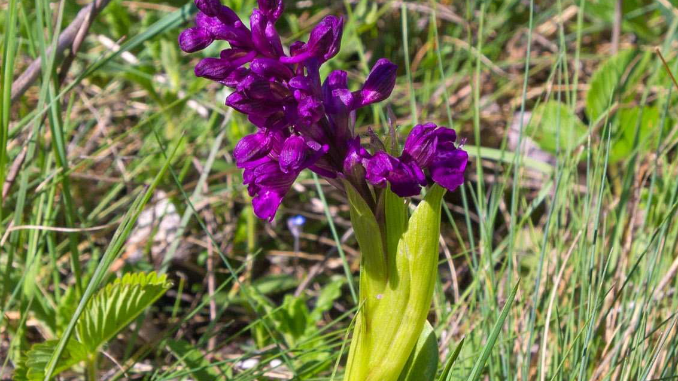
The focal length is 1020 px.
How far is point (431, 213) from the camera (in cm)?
23.2
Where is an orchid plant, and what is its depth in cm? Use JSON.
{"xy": [385, 262], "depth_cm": 23.9}
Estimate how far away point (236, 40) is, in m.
0.234
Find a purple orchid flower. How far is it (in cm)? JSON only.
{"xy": [306, 106], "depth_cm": 22.7}
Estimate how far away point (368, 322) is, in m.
0.241
